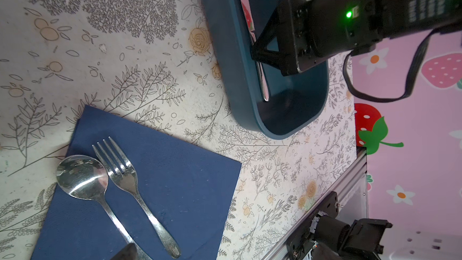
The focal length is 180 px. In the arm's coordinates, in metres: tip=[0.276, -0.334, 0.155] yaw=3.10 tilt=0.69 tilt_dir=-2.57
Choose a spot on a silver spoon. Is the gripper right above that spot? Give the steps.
Silver spoon: at (83, 177)
Where the gripper would land: (157, 187)
Gap right in the image: about -0.067 m
Gap up in the image: about 0.023 m
Image right, in the arm's axes = (cos(yaw), sin(yaw)) = (cos(3.10), sin(3.10)) = (-0.999, 0.042)
Image up, in the arm's axes = (-sin(yaw), cos(yaw)) = (-0.042, -0.999)
Move = gap right * image right + gap up * image up = -0.067 * (-0.999, 0.042) + 0.023 * (-0.042, -0.999) = (0.066, -0.026) m
Goal = tip + move = (0.276, -0.334) + (0.066, -0.026) = (0.342, -0.360) m
Length of the move = sqrt(0.066^2 + (-0.026)^2) = 0.071 m
Lined up (within 0.02 m)? 0.071 >= 0.02, so no
